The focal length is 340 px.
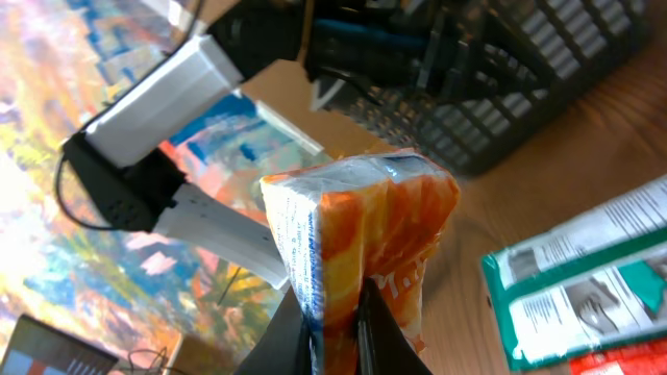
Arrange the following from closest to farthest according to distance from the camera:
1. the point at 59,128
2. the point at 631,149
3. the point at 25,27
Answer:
the point at 631,149, the point at 25,27, the point at 59,128

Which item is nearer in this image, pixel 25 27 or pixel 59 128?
pixel 25 27

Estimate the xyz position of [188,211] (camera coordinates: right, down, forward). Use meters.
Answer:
(-0.173, 0.031, 0.411)

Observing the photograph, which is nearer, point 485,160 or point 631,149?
point 631,149

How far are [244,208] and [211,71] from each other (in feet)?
2.879

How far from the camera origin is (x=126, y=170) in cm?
37.1

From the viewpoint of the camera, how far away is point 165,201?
399 millimetres

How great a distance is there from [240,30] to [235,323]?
58.25 inches

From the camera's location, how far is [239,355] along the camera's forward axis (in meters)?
1.622

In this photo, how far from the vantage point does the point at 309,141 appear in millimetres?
1012

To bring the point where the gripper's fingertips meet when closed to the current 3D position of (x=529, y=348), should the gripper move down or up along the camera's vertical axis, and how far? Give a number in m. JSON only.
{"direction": "down", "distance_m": 0.125}

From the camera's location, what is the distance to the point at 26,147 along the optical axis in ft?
3.522

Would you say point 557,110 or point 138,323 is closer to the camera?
point 557,110

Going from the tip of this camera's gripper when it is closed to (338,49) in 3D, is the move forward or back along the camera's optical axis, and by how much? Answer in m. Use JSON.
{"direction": "forward", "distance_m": 0.202}

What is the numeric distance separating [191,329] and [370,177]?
1708 mm

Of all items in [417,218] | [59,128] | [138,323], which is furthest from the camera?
[138,323]

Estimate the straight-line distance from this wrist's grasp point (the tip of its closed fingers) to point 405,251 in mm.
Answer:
27

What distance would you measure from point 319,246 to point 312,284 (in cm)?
1.0

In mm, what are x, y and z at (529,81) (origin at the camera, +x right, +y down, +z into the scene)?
(160, -83, 268)

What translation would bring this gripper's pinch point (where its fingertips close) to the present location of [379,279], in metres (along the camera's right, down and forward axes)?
(0.014, -0.009, 0.000)

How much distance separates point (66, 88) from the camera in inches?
38.77

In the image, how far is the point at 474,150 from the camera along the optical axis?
1.673ft

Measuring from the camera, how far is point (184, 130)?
1005mm

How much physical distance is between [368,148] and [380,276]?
0.944 metres

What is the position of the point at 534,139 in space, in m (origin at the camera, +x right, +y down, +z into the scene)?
(0.302, -0.070, 0.498)

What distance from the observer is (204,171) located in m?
1.071

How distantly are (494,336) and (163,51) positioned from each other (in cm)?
102.1
